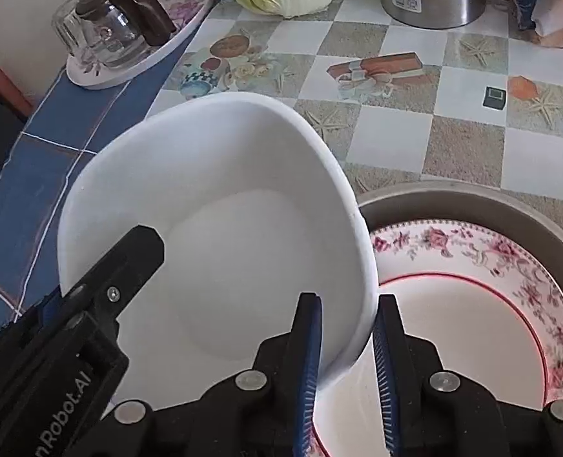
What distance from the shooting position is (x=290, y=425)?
2.81 inches

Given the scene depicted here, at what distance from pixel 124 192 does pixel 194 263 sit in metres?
0.04

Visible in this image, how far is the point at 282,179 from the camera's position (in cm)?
14.7

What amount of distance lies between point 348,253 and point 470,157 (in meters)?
0.23

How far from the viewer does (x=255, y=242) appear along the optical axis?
162 mm

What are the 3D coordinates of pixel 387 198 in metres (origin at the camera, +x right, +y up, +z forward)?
(0.068, 0.019, 0.248)

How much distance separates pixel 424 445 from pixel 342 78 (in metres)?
0.36

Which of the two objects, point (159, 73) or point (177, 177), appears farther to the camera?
point (159, 73)

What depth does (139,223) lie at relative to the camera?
0.17 metres

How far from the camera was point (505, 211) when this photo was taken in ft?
0.73

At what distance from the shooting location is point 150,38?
1.536ft

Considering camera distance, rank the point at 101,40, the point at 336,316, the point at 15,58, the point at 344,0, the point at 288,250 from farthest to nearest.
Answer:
1. the point at 15,58
2. the point at 101,40
3. the point at 344,0
4. the point at 288,250
5. the point at 336,316

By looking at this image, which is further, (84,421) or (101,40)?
(101,40)

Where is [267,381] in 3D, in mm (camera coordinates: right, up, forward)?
(-4, -32, 80)

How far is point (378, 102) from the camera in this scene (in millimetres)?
347

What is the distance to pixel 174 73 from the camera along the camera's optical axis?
455mm

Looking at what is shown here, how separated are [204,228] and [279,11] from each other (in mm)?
347

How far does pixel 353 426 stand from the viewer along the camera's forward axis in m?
0.22

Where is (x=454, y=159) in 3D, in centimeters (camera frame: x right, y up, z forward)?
(14.4, 5.7, 30.5)

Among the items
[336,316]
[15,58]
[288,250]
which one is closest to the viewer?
[336,316]

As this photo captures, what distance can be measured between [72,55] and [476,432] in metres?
0.70

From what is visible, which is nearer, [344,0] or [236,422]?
[236,422]

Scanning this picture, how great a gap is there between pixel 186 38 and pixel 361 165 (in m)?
0.32
